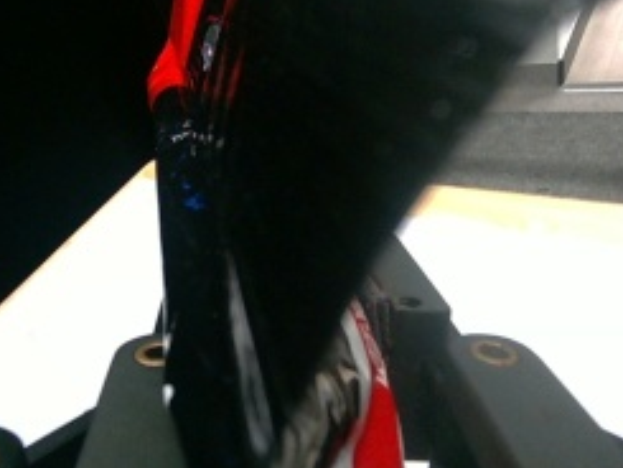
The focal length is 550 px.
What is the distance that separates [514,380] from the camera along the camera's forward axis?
72mm

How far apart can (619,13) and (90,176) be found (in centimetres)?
166.5

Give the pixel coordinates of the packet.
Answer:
[278,245]

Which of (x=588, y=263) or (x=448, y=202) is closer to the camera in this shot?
(x=588, y=263)

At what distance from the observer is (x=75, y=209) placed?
4.459 feet

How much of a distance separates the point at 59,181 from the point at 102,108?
22.8cm

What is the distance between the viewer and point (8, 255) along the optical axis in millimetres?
1216

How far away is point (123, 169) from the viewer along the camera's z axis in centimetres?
147.6

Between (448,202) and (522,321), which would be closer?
(522,321)

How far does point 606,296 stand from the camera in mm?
355

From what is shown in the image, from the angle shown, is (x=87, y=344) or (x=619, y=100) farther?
(x=619, y=100)

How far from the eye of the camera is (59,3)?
1.22m

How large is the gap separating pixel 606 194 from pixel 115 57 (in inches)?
47.80

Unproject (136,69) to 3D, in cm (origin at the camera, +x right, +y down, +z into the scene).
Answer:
(-47.7, -44.6, 145.3)

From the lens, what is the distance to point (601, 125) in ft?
4.82

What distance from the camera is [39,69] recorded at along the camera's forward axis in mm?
1211

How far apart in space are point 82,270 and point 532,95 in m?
1.47

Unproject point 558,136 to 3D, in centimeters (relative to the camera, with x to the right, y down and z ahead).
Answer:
(61.9, -24.9, 148.6)
